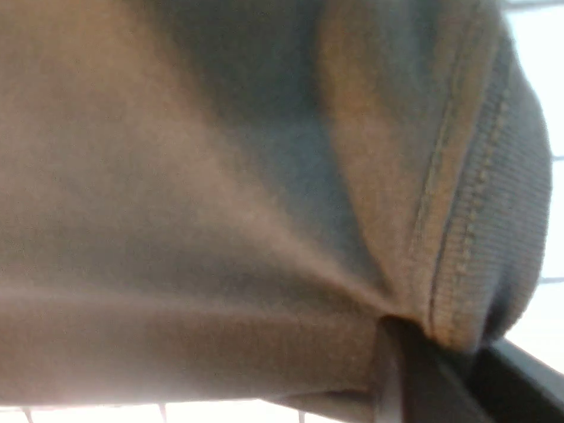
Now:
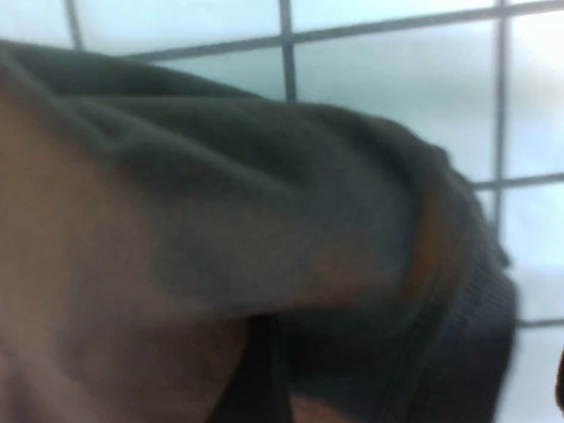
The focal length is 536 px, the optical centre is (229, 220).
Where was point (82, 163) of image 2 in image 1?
out of view
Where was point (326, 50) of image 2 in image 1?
out of view
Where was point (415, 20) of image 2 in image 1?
out of view
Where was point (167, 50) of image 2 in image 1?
out of view
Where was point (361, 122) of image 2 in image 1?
out of view
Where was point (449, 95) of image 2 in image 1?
out of view
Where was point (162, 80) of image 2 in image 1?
out of view
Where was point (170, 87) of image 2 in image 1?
out of view
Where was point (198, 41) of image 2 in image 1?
out of view
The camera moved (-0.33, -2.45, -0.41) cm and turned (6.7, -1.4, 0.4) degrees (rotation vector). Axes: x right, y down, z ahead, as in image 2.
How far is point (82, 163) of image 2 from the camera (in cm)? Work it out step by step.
Same point in image 1: out of view, so can't triangulate
Depth ≈ 11.1 cm
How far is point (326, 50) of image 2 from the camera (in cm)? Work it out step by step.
Same point in image 1: out of view, so can't triangulate
Depth ≈ 13.5 cm
